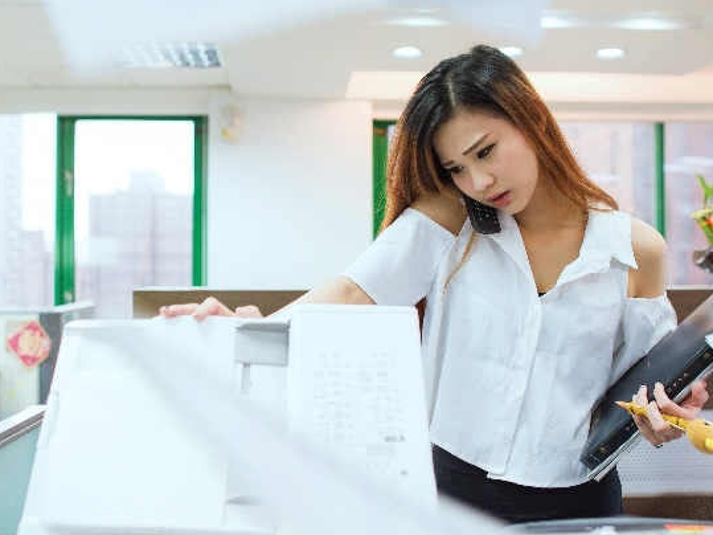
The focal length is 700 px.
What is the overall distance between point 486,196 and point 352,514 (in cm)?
38

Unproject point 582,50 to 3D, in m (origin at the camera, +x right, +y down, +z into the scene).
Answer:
(0.25, -0.24, 0.78)

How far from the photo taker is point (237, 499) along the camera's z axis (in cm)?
41

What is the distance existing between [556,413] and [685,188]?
0.83 ft

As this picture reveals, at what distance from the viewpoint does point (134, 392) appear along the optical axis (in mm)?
448

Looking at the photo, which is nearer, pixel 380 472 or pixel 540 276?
pixel 380 472

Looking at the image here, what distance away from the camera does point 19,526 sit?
1.38 ft

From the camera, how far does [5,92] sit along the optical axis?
0.50 metres

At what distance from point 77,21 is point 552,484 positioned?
587mm

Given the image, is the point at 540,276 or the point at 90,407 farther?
the point at 540,276

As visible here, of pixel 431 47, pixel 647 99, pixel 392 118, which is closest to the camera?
pixel 431 47

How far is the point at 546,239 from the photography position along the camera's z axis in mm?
729

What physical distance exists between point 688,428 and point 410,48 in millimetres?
385

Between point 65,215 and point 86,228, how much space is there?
0.02m

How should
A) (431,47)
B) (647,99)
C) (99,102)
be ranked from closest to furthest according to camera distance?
(99,102) < (431,47) < (647,99)

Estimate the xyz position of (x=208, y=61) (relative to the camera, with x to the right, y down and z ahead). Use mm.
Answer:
(-117, -162, 543)

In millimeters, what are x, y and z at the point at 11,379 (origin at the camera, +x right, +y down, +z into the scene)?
(-1061, 341, 2159)

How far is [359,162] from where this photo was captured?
338 cm

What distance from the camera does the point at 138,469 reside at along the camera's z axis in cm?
42

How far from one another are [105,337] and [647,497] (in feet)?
4.22

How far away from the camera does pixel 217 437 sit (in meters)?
0.43

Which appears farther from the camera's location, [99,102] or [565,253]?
[565,253]

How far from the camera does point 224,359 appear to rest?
47cm
